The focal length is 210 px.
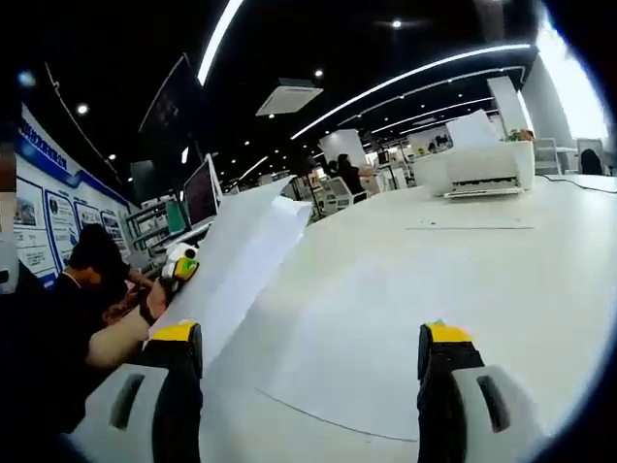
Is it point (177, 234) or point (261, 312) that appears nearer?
point (261, 312)

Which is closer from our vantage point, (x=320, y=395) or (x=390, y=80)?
(x=320, y=395)

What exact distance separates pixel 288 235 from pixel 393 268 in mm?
181

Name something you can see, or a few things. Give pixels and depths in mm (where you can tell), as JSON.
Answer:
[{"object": "printer", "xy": [480, 166]}, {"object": "single sheet", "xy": [386, 334], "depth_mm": 164}]

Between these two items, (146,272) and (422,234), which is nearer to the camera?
(422,234)

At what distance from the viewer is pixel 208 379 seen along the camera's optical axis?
0.157 meters

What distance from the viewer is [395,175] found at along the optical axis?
3.692m

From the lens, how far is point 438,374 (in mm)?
53

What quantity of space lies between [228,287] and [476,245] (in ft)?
1.104

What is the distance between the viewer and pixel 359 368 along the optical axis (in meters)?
0.137

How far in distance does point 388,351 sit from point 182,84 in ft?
3.117

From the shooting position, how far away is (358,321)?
19.7 centimetres

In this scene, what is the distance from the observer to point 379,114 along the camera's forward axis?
4.910 metres

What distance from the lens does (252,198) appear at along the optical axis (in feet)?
0.745

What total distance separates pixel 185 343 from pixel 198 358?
12 mm

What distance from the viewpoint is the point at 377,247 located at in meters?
0.379

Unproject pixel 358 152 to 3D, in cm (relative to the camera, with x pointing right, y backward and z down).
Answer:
(141.7, -538.9, -224.2)

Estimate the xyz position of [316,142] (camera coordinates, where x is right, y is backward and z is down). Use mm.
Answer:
(231, -5381, -2525)
